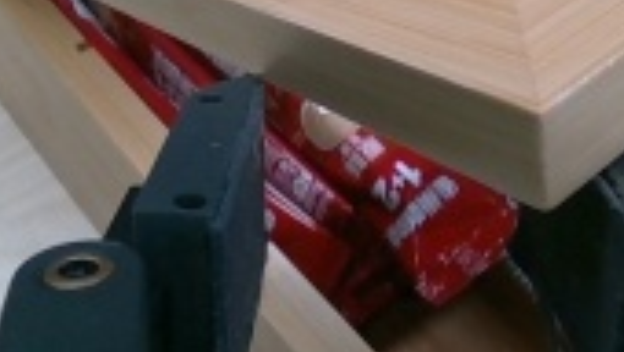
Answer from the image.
checking depth order, the box wall seen at (9, 45) or the surface at (464, 97) nearer the camera?
Answer:
The surface at (464, 97).
checking depth order, the surface at (442, 218) or the surface at (178, 236) nearer the camera?
Answer:
The surface at (178, 236).
checking depth order, the surface at (251, 174) or the surface at (75, 86) nearer the camera?
Answer:
The surface at (251, 174).
